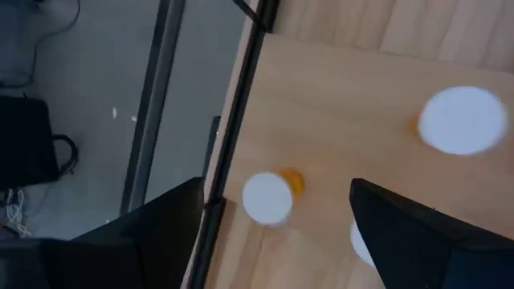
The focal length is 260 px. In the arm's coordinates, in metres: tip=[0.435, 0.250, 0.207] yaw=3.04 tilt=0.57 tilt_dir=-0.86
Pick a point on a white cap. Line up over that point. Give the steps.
White cap: pixel (267, 189)
Going straight down, the gripper lands at: (340, 170)
Offset right in the image ≈ -0.050 m
Offset up in the image ≈ -0.013 m
Image right, in the arm's axes = (cos(yaw), sin(yaw)) = (cos(3.04), sin(3.04)) = (-0.995, 0.101)
Image up, in the arm's axes = (-sin(yaw), cos(yaw)) = (-0.101, -0.995)
Move = offset right * image right + offset up * image up = -0.050 * (-0.995, 0.101) + (-0.013) * (-0.101, -0.995) = (0.051, 0.008) m
Target = tip + move = (0.435, 0.250) + (0.051, 0.008) = (0.486, 0.258) m
Distance to move = sqrt(0.051^2 + 0.008^2) = 0.052 m
Lined up before the move (within 0.02 m)? 0.052 >= 0.02, so no
